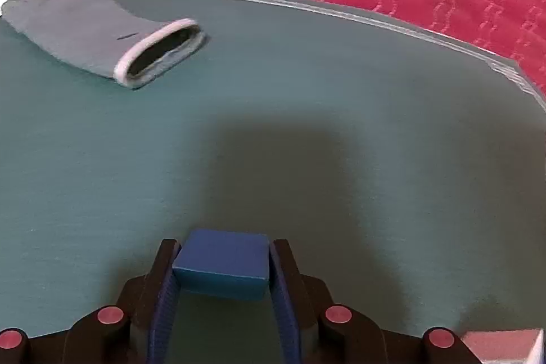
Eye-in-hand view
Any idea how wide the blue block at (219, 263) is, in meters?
About 0.031 m, judging by the image.
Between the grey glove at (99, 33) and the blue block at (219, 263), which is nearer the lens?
The blue block is in front.
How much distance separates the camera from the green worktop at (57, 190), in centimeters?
The camera is 15.5 cm from the green worktop at (57, 190).
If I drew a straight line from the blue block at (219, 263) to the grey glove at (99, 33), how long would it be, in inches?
It's about 7.7 in.
